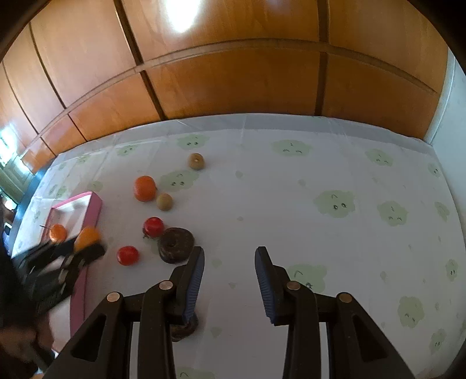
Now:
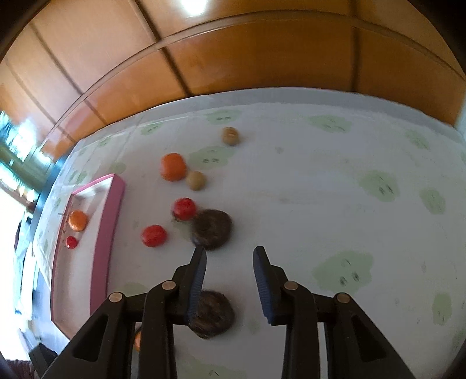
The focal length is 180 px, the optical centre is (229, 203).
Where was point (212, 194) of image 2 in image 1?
[178, 214]
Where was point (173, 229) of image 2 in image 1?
[144, 244]
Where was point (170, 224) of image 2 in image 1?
[142, 240]
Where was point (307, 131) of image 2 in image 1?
[267, 155]
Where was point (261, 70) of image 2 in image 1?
[230, 97]
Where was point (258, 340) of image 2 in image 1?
[221, 343]
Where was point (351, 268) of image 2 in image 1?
[304, 278]
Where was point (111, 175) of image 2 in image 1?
[89, 193]
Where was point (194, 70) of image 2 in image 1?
[169, 94]
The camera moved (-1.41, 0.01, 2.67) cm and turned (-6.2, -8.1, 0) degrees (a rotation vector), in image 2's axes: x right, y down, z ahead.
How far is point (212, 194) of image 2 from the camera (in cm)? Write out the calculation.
Match in image 1: (178, 214)
Lens distortion: small
Without the rotation = (178, 214) rotated by (6.2, 8.1, 0) degrees = (205, 194)
Shift in x = 205 - 212 = -7 px, too small to triangulate
Depth by eye ~ 21.7 cm
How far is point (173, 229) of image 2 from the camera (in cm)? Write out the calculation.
Match in image 1: (144, 244)
Lens distortion: too large to triangulate
Depth by eye ~ 21.0 cm
